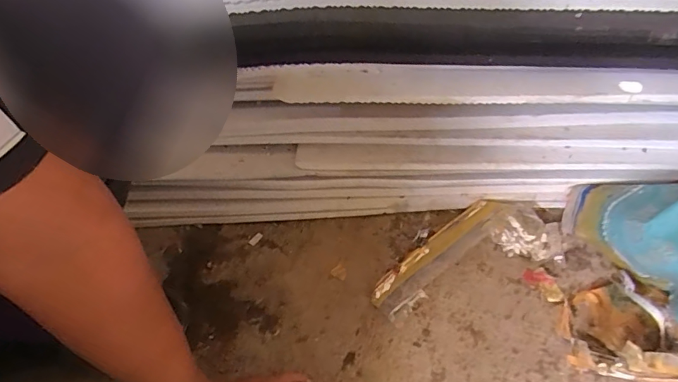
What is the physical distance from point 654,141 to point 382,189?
14.64 inches

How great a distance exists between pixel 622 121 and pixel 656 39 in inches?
6.73

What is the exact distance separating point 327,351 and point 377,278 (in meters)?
0.119

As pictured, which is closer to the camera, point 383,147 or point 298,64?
point 298,64

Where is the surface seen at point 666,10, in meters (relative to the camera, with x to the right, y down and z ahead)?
(0.346, -0.191, 0.473)

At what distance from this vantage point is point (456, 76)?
54.4 cm

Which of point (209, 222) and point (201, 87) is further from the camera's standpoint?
point (209, 222)

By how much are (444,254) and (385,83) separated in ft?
0.805

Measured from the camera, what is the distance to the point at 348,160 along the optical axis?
618mm

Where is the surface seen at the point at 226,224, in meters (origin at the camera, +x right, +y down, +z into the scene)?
(-0.168, 0.050, 0.667)

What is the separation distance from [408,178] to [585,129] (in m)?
0.248

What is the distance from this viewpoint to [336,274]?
62.1cm

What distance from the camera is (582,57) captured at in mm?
499

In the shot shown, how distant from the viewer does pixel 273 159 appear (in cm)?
63.6

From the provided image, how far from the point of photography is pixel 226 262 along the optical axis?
637 mm

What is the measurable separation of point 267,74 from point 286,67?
28mm

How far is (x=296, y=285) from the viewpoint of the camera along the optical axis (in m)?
0.620

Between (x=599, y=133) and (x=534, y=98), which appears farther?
(x=599, y=133)

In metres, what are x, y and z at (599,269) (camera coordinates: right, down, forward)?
(0.357, 0.107, 0.613)

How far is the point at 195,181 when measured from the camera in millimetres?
651

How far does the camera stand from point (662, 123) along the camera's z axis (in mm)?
598
